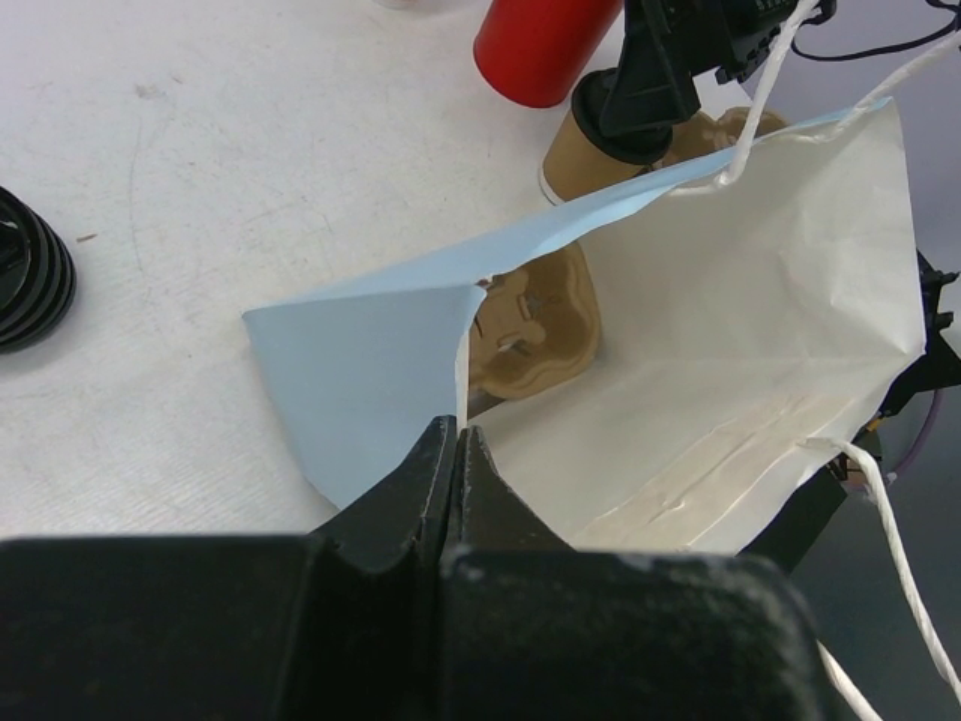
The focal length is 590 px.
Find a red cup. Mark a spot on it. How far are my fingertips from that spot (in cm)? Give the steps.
Where the fingertips would meet: pixel (457, 435), depth ≈ 14.9 cm
Red cup: pixel (535, 45), depth ≈ 51.0 cm
Ahead = object depth − fingertip depth = 51.0 − 14.9 = 36.1 cm
Right of the fingertips ≈ 5.5 cm
Down from the fingertips ≈ -29.7 cm
Straight-line distance = √(ahead² + right² + down²) = √(36.1² + 5.5² + (-29.7)²) = 47.1 cm
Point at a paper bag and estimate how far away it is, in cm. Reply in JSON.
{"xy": [709, 338], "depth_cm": 35.7}
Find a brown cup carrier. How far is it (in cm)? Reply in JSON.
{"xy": [512, 331], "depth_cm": 37.9}
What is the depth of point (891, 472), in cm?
57.3
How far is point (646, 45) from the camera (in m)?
0.358
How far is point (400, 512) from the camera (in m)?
0.087
